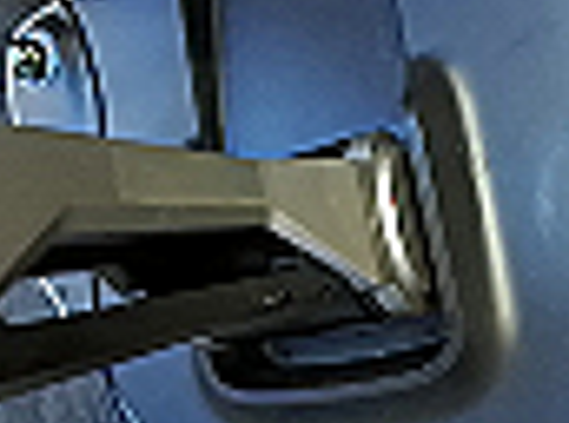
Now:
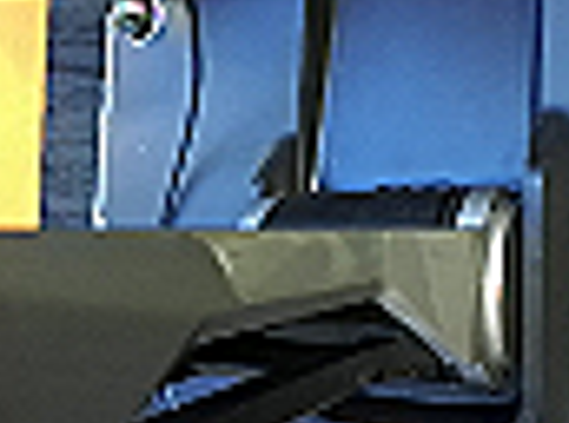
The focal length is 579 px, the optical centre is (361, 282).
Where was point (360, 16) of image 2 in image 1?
[238, 19]
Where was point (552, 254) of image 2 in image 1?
[446, 185]
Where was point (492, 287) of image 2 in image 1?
[388, 215]
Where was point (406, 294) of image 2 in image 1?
[296, 219]
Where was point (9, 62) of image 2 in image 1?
out of view
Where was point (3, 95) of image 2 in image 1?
out of view
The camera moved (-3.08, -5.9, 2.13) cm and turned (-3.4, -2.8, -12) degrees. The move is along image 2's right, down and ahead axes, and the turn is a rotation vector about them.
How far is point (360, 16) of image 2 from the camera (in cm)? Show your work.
Match in image 1: (238, 19)
Lens distortion: small
Without the rotation = (238, 19) rotated by (3.4, 2.8, 12) degrees = (326, -39)
Disparity in y = -39 - 16 = -55 px
Pixels from centre = -39 - 282 = -321 px
Depth = (focal length * move down - pixels from centre * move ahead) / disparity = (579 * (-5.9) - (-321) * 2.13) / (-55) = (-3416.1 - (-683.73)) / (-55) = -2732.37 / (-55) = 49.7 cm
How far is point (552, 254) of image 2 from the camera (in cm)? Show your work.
Match in image 1: (446, 185)
Lens distortion: small
Without the rotation = (446, 185) rotated by (3.4, 2.8, 12) degrees = (498, 172)
Disparity in y = 172 - 254 = -82 px
Pixels from centre = 172 - 282 = -110 px
Depth = (focal length * move down - pixels from centre * move ahead) / disparity = (579 * (-5.9) - (-110) * 2.13) / (-82) = (-3416.1 - (-234.3)) / (-82) = -3181.8 / (-82) = 38.8 cm
